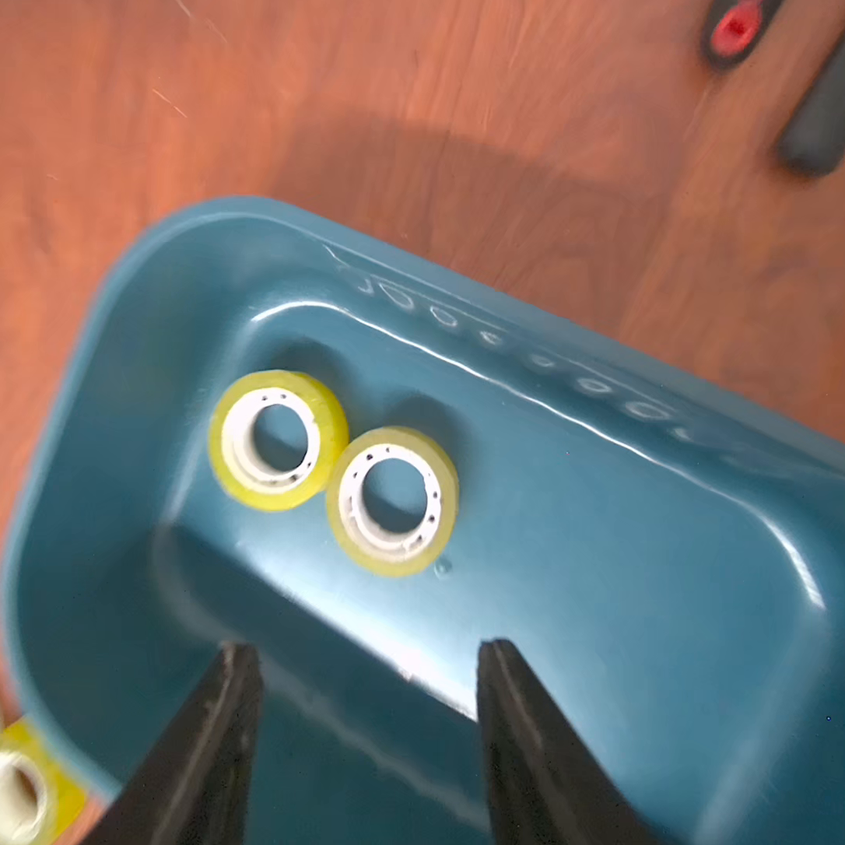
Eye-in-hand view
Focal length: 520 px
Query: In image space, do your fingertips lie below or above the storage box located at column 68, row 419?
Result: below
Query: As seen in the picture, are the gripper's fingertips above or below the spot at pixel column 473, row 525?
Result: below
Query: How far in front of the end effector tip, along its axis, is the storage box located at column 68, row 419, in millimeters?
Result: 73 millimeters
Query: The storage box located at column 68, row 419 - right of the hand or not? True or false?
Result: false
